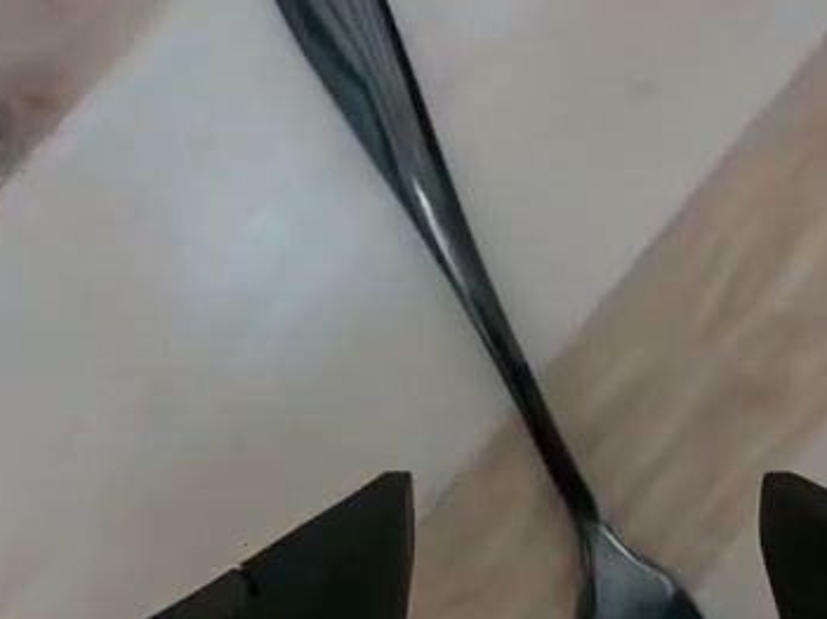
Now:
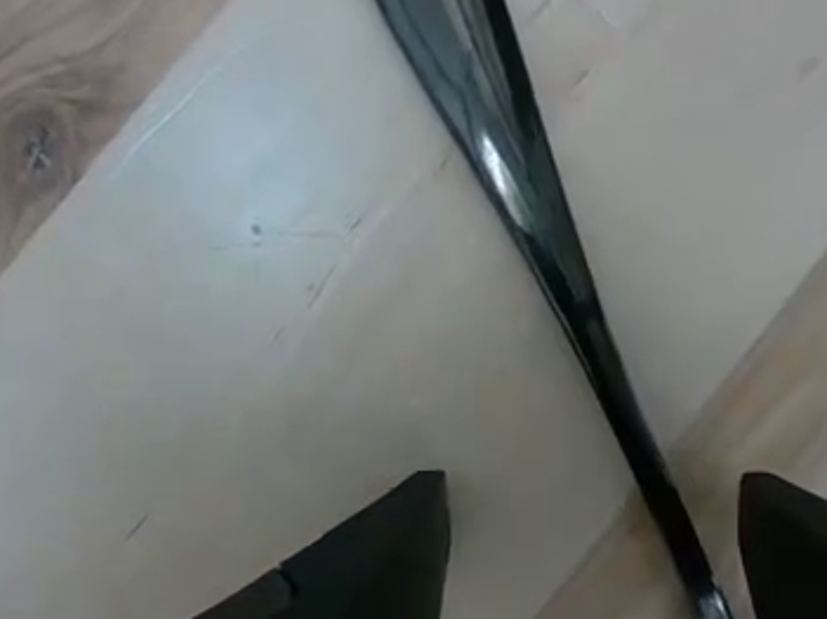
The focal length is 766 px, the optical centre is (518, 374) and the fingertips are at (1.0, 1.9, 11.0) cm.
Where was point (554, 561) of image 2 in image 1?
[438, 474]
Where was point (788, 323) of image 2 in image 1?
[625, 295]
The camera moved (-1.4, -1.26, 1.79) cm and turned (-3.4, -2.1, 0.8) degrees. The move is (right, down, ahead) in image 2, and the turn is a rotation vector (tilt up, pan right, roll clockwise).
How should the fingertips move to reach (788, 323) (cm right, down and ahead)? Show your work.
Same point in image 1: (625, 295)
Lens distortion: small
Corrected for the turn = (625, 295) rotated by (3.4, 2.1, -0.8) degrees = (653, 246)
Disparity in x = 653 - 788 = -135 px
Pixels from centre = 653 - 518 = 135 px
Depth = (focal length · move right - pixels from centre · move ahead) / disparity = (766 · (-1.4) - 135 · 1.79) / (-135) = (-1072.4 - 241.65) / (-135) = -1314.05 / (-135) = 9.7 cm
Right of the camera = (x - centre x) · depth / focal length = (788 - 518) · 9.7 / 766 = 3.4 cm
Down from the camera = (y - centre y) · depth / focal length = (323 - 374) · 9.7 / 766 = -0.6 cm
From the fingertips = (right, down, depth) - fingertips = (3.4, -0.6, 9.7) - (1.0, 1.9, 11.0) = (2.4, -2.5, -1.3) cm
Would the fingertips close on that exact spot? no
